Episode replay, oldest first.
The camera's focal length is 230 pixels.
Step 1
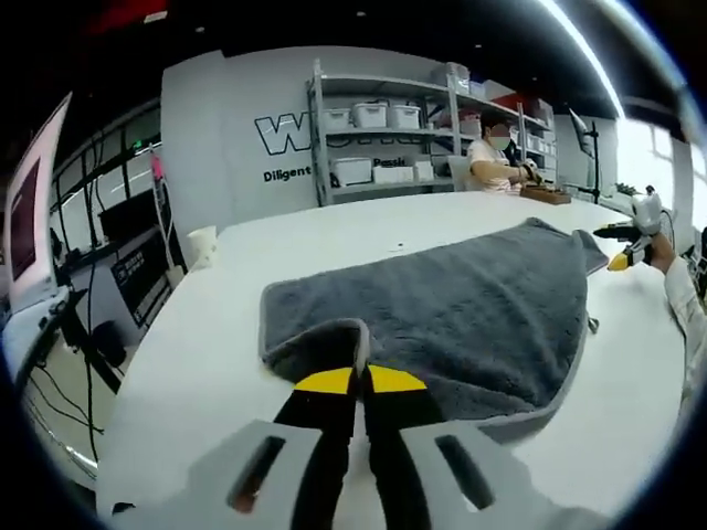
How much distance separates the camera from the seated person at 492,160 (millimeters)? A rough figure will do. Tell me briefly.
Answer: Depth: 1310mm.
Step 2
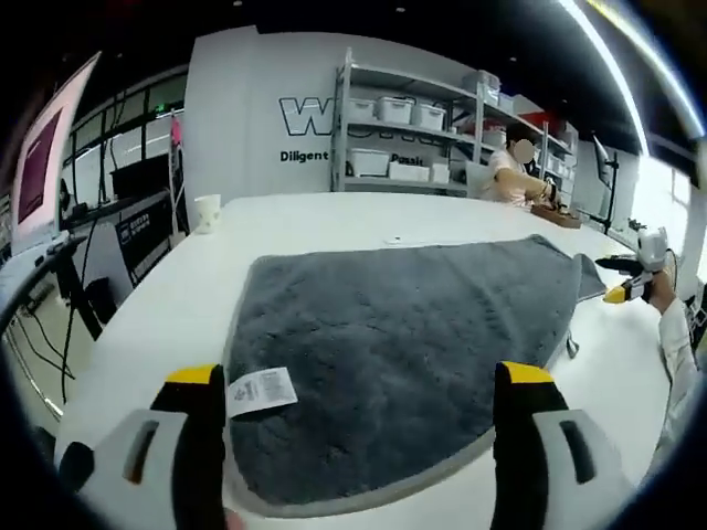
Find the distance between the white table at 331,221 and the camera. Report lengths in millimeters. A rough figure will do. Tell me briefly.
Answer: 572mm from the camera.
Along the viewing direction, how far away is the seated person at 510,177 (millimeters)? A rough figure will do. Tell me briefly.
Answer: About 1151mm.
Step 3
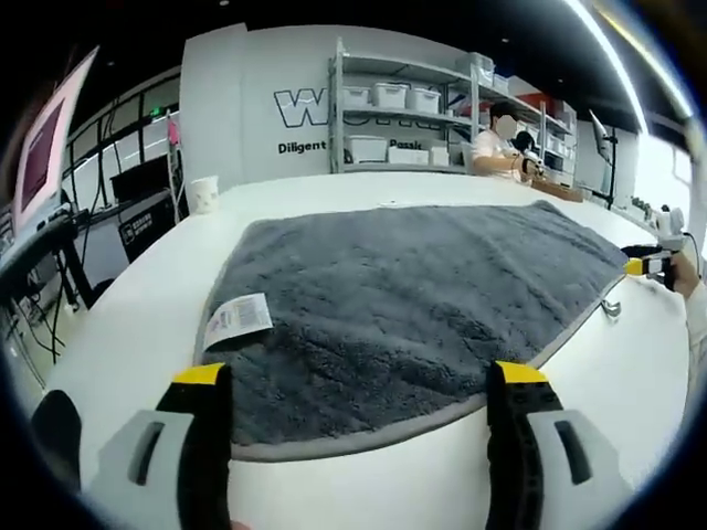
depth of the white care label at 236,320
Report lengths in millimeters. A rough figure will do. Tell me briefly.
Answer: Maybe 135mm.
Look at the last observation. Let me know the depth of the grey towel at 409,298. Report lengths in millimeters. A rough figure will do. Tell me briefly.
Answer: Roughly 170mm from the viewpoint.
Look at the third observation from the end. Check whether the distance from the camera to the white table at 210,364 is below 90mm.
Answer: no
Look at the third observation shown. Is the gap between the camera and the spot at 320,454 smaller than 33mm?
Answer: no
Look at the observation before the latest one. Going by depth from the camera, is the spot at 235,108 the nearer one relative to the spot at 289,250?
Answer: no
